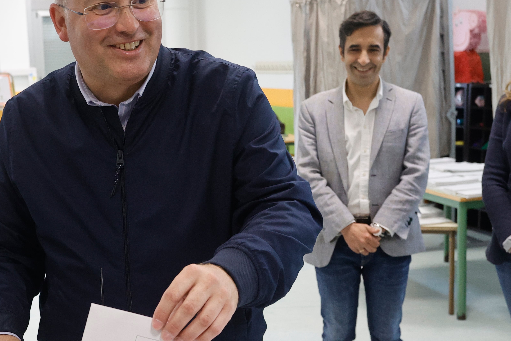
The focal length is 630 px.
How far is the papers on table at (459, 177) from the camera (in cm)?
422.3
